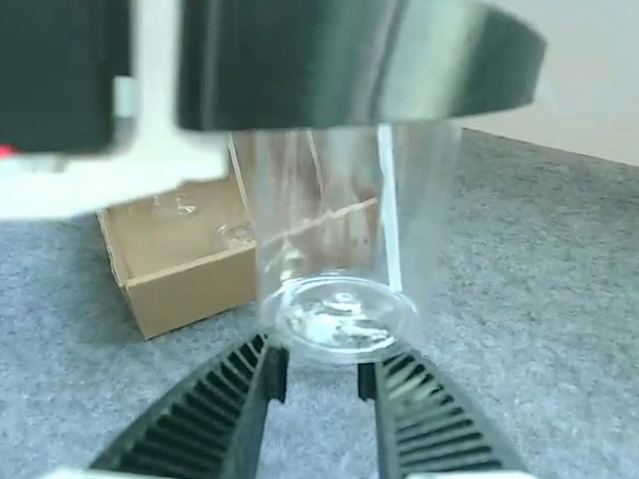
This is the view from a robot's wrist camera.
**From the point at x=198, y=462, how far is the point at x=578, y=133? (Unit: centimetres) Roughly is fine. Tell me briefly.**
Estimated: 42 cm.

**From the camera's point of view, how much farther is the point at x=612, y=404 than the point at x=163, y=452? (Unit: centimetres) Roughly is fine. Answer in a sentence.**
The point at x=612, y=404 sits 14 cm further back.

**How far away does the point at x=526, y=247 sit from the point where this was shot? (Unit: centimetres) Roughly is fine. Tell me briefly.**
32 cm or so.

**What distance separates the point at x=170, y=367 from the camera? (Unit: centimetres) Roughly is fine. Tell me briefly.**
About 25 cm from the camera.

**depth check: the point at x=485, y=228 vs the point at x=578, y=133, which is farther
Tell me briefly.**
The point at x=578, y=133, by depth.

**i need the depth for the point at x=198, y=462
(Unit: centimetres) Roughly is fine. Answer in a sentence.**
The point at x=198, y=462 sits about 8 cm away.

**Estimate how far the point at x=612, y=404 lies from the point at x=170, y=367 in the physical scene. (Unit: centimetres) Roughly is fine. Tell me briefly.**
roughly 21 cm

